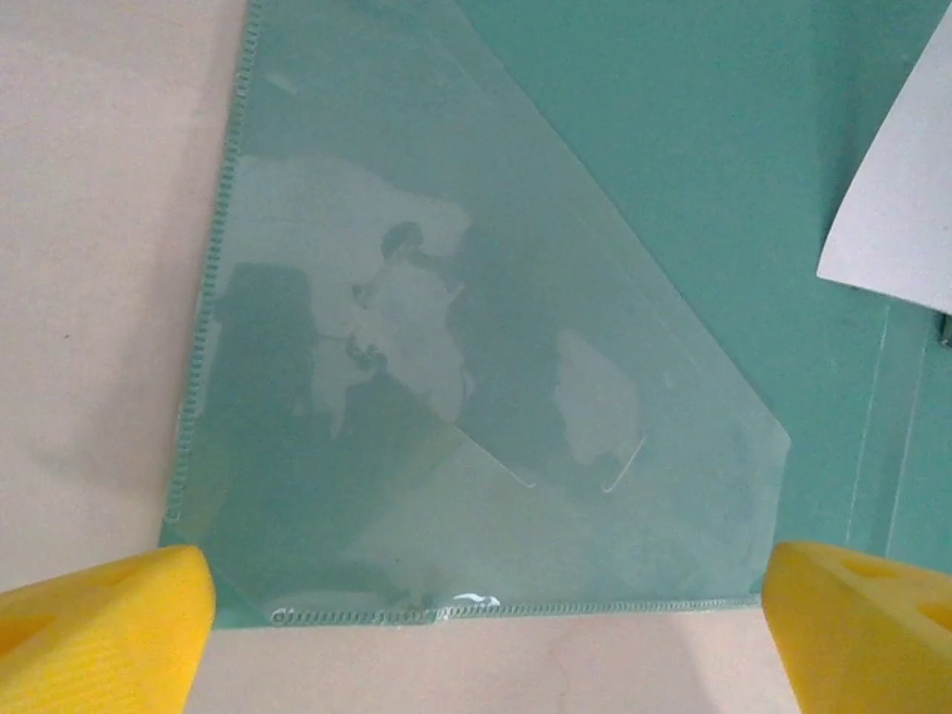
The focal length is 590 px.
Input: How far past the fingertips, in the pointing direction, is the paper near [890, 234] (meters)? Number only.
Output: 0.15
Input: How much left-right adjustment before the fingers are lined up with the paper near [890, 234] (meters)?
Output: 0.15 to the right
